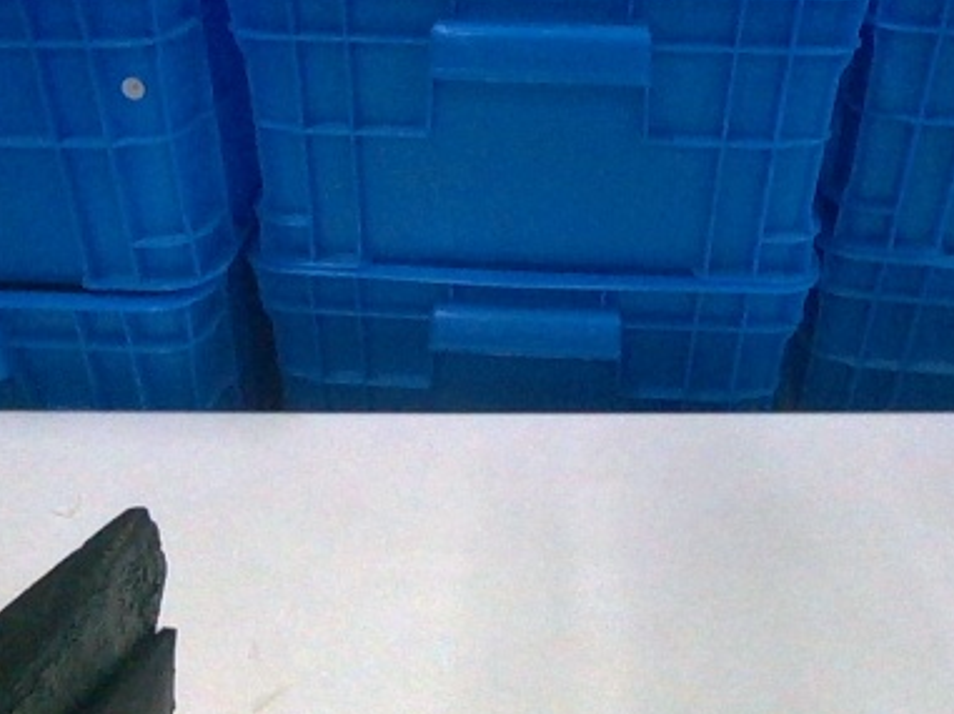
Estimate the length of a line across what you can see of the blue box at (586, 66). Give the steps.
True size ≈ 28.8 cm
Opposite edges: (249, 66), (845, 66)
Size in the image = 845 − 249 = 596 px
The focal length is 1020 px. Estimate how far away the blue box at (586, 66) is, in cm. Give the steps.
Depth = focal length × true size ÷ size in the image = 1020 × 28.8 ÷ 596 = 49.3 cm
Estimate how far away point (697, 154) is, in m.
0.507
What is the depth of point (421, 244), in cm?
54.3
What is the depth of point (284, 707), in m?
0.374
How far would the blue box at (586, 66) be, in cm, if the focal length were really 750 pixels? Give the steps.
Depth = focal length × true size ÷ size in the image = 750 × 28.8 ÷ 596 = 36.2 cm
